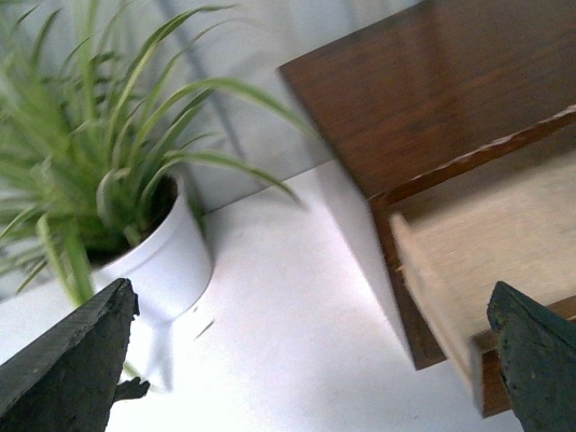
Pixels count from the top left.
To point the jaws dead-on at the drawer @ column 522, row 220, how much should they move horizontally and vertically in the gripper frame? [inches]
Move the gripper 6.8 in right and 3.3 in down.

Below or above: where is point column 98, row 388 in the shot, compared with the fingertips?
In the shot, point column 98, row 388 is below the fingertips.

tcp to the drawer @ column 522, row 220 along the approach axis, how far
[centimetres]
About 18.2 cm, forward only.

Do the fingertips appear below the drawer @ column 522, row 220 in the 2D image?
Yes.

